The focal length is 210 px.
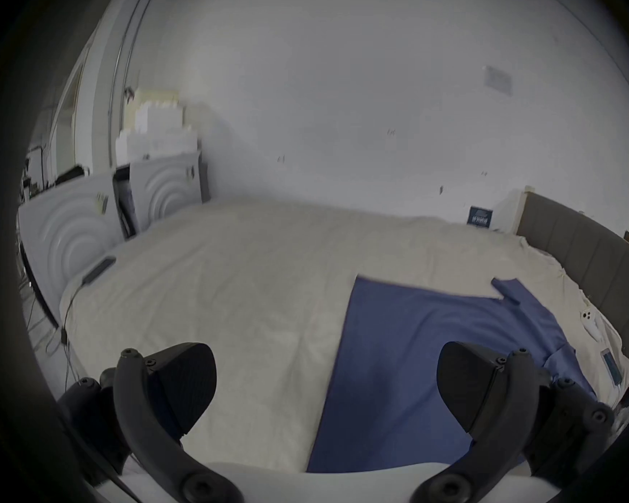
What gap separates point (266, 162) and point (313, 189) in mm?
360

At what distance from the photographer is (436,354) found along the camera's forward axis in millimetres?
311

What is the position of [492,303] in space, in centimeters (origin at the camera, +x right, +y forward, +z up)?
(47.6, 40.2, -14.8)

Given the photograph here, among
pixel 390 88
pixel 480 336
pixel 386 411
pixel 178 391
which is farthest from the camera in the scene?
pixel 390 88

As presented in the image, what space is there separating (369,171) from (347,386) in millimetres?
1083

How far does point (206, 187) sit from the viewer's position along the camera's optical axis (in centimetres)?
142.4

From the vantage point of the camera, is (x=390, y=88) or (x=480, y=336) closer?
(x=480, y=336)

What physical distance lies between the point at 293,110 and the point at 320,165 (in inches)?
15.19

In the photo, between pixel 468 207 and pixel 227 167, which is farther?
pixel 227 167

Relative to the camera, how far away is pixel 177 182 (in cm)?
105.6

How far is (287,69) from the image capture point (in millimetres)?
900

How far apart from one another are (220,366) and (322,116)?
121.8cm

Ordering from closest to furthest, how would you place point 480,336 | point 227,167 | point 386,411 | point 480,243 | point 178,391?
point 178,391, point 386,411, point 480,336, point 480,243, point 227,167

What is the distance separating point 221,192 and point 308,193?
27.36 inches

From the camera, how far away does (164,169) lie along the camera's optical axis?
3.041ft

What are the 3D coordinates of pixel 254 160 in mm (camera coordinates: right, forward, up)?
(-408, 1233, 598)

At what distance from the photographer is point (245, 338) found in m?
0.355

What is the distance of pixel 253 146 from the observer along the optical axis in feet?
3.907

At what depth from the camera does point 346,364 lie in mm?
313

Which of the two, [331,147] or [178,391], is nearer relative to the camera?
[178,391]

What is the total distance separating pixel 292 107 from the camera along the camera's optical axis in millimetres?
1017

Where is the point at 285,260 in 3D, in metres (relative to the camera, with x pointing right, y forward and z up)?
(-0.085, 0.602, -0.027)

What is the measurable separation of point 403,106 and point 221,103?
119.3 cm
